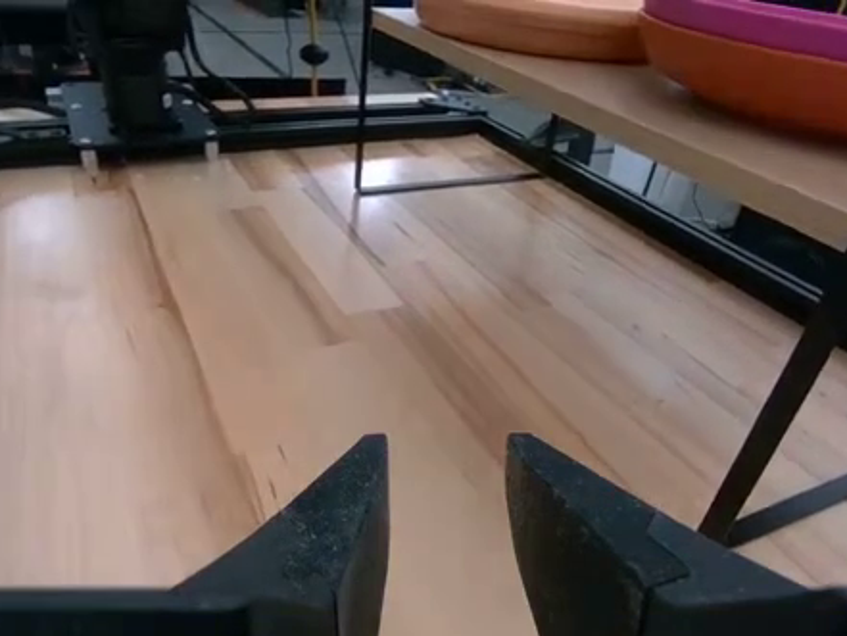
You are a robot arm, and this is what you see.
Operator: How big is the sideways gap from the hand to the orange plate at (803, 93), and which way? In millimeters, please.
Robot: 140 millimeters to the right
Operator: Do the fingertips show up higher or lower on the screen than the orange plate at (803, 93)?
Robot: lower
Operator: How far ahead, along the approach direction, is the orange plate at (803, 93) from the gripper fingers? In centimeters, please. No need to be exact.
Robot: 15 centimeters
